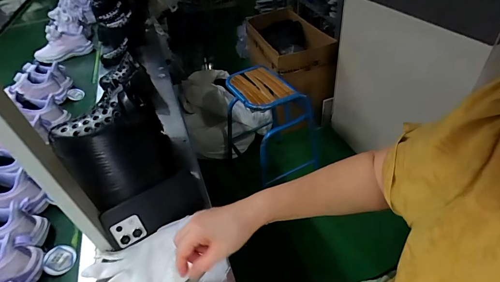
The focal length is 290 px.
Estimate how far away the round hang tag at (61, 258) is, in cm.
51.0
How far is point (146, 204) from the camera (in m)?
0.51
